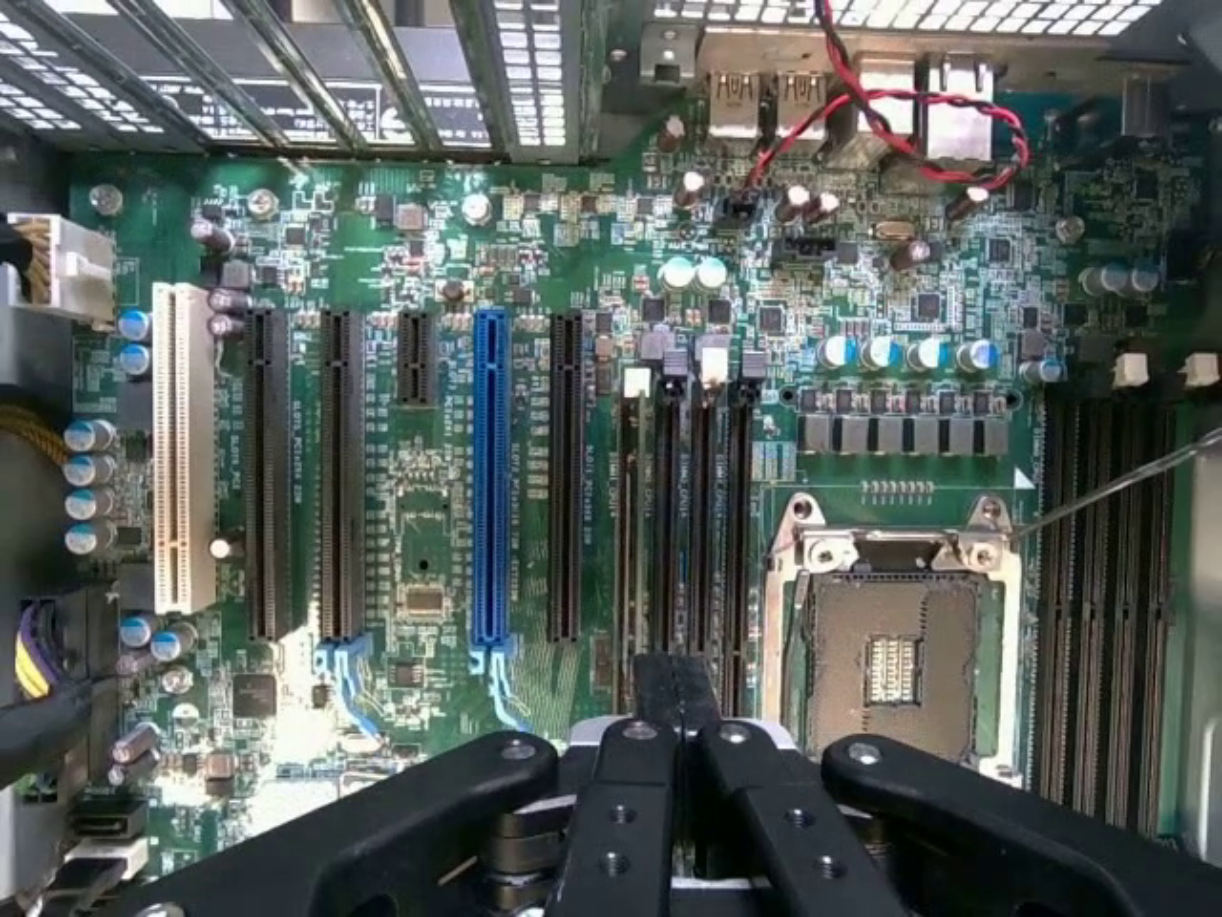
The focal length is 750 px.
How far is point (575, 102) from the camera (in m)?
0.172
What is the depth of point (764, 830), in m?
0.085
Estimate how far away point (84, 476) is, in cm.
19.8
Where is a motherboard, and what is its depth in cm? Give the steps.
Location: (478, 434)
Edge pixels: (77, 519), (1046, 441)
Span in the image = √((1046 - 77)² + (519 - 441)²) = 972 px
Real span ≈ 27.2 cm
Distance from the camera = focal length × real span / span in the image = 750 × 27.2 / 972 = 21.0 cm
